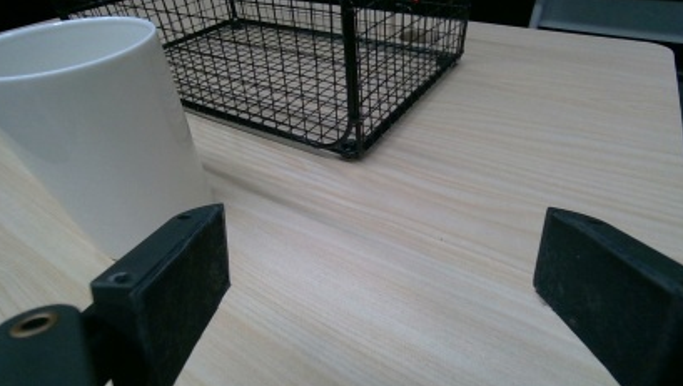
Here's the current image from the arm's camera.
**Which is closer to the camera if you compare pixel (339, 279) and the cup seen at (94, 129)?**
The cup seen at (94, 129), I think.

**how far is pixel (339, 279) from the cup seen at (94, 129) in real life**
~12 cm

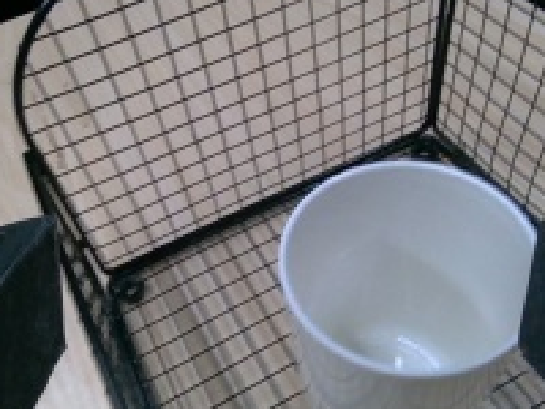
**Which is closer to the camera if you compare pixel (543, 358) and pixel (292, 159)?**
Pixel (543, 358), I think.

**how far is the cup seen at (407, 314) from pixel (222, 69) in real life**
~23 cm

